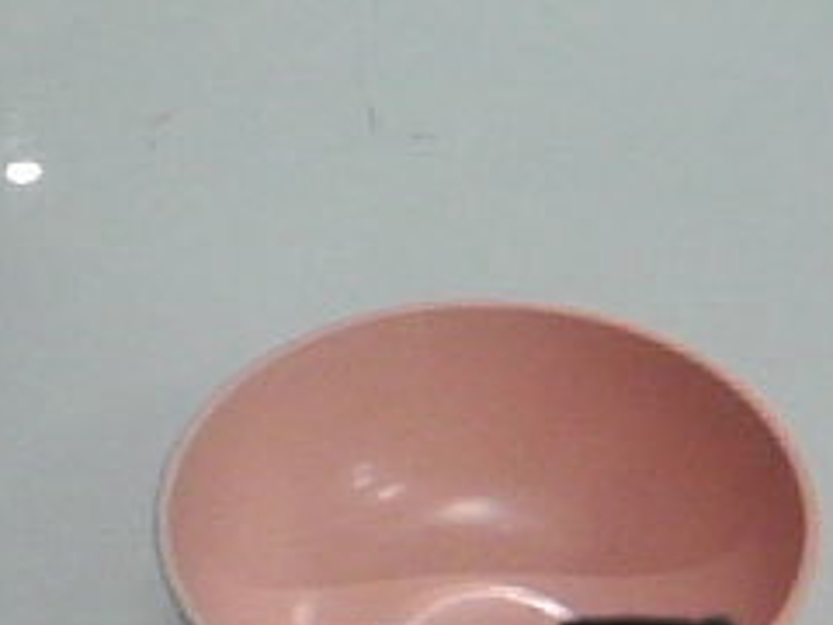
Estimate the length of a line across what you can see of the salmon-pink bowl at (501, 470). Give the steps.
Actual size ~ 13.4 cm
Edge pixels: (162, 492), (813, 544)
Size in pixels = sqrt((813 - 162)**2 + (544 - 492)**2) = 653 px
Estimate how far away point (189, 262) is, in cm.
51.7
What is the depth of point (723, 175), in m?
0.56
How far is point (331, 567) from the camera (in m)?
0.39
